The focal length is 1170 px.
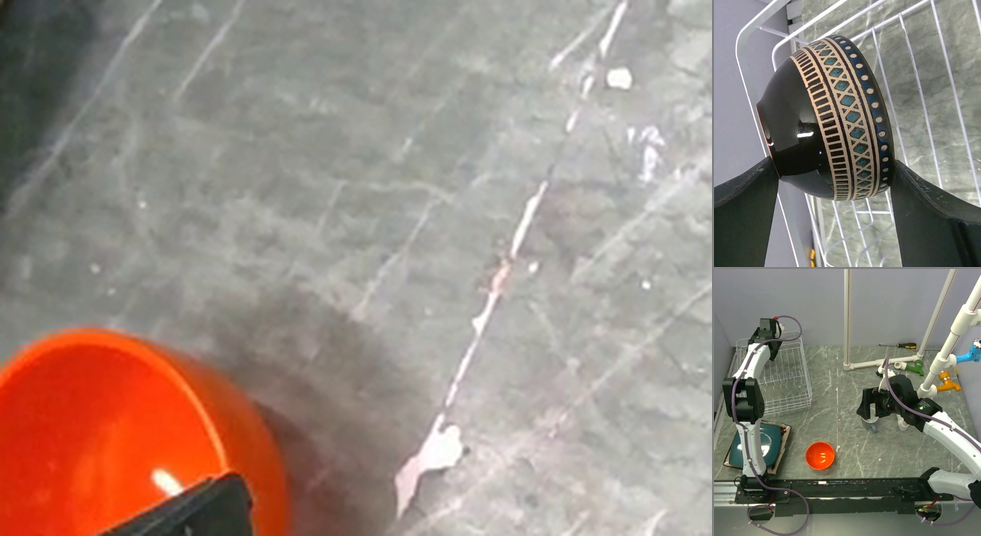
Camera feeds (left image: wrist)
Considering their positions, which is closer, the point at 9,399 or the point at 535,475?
the point at 535,475

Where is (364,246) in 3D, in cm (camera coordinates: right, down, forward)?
(0.4, -0.7, 38.5)

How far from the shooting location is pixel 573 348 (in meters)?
0.342

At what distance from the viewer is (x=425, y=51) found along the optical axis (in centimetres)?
37.5

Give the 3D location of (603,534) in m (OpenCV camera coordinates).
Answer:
(0.072, 0.078, 0.334)

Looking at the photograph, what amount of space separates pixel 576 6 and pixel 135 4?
17.0 cm

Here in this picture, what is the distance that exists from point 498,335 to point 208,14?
0.508 ft

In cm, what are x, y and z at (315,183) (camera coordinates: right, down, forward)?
(-1.1, -2.7, 39.6)

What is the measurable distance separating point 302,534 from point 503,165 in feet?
0.459

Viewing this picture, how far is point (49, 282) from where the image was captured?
1.516 ft

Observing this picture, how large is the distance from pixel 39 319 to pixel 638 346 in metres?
0.236

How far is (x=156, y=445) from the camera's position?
39.0cm

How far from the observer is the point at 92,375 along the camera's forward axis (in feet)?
1.256

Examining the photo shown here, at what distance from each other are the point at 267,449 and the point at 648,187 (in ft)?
0.455

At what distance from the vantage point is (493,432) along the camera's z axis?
35.6 centimetres

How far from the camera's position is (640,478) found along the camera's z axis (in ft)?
1.076

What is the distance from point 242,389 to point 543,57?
151mm

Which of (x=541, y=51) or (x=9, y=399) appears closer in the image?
(x=541, y=51)

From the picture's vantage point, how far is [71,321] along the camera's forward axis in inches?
17.90

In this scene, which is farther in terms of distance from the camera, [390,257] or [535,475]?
[390,257]

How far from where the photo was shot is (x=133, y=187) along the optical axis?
44.0 cm
